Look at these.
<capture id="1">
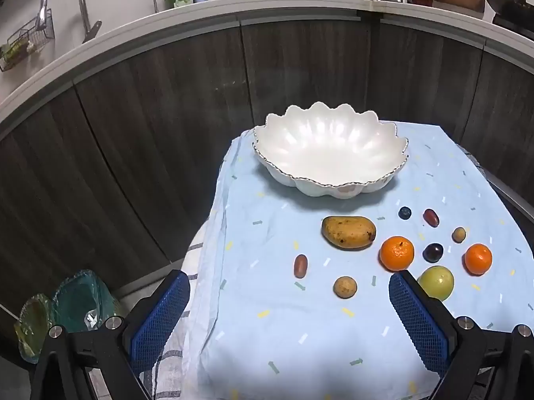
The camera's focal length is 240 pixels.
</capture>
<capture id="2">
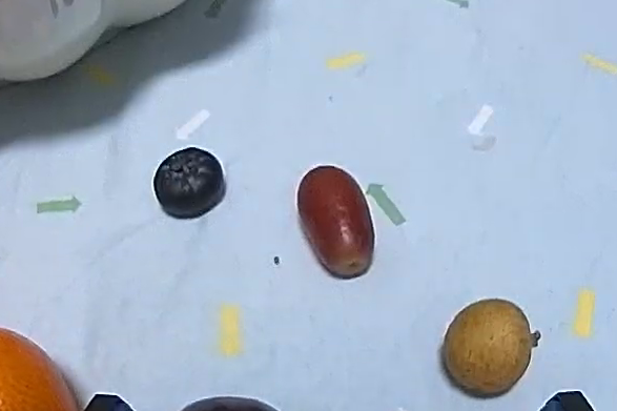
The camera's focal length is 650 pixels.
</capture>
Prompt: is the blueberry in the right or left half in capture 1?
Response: right

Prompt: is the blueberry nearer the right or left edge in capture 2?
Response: left

